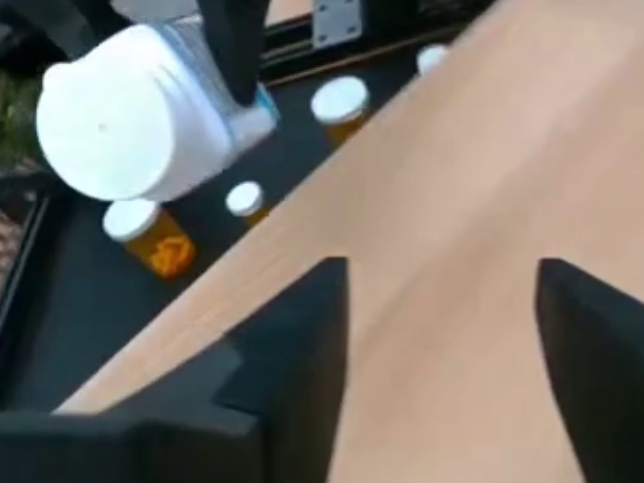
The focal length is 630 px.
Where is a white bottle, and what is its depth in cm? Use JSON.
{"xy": [147, 128], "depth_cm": 19.8}
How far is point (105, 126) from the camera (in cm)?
20.2
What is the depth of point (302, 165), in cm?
55.1
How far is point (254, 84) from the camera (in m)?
0.22
